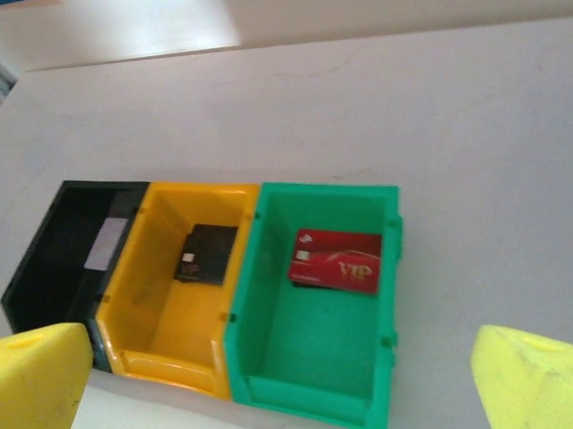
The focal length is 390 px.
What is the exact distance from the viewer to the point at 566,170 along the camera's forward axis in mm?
364

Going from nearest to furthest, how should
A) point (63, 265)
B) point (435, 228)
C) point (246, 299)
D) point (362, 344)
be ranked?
point (246, 299) → point (362, 344) → point (435, 228) → point (63, 265)

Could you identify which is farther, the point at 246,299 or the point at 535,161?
the point at 535,161

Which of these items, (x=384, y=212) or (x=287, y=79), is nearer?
(x=384, y=212)

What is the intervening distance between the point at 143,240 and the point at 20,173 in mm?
365

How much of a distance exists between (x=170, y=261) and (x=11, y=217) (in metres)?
0.307

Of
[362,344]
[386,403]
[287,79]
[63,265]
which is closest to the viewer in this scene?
[386,403]

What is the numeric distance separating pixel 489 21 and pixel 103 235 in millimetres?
550

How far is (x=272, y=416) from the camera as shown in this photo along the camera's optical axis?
32.7 centimetres

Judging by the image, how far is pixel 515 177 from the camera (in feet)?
1.226

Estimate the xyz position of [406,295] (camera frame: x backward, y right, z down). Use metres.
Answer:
(-0.347, 0.106, 0.072)

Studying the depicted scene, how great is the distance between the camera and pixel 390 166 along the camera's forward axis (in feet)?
1.367

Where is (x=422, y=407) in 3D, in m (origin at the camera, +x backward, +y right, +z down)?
(-0.303, 0.105, 0.150)

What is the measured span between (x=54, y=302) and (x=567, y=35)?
639 millimetres

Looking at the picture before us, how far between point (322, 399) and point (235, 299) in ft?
0.317

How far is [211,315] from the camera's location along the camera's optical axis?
38.2 centimetres

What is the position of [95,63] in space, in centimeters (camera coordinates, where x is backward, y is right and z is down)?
(-69.0, -35.0, -27.7)

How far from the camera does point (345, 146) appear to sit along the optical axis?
44.6 cm

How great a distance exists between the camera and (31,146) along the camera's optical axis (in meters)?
0.613

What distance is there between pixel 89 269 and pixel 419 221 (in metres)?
0.368

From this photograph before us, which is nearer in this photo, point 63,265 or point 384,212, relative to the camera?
point 384,212

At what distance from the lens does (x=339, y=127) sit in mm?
462

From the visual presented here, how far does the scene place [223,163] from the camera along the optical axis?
0.482 m
